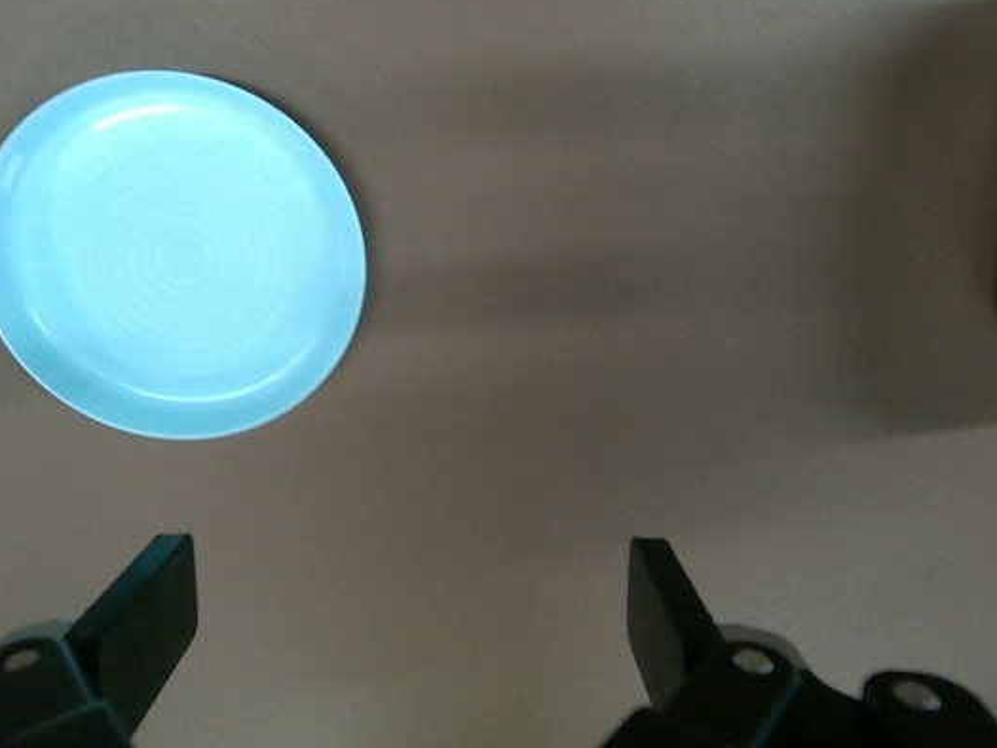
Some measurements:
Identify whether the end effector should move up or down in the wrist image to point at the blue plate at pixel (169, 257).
Go up.
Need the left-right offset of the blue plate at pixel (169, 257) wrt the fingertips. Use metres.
I'd say 0.137 m to the left.
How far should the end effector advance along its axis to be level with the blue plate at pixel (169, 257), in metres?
0.216 m or so.
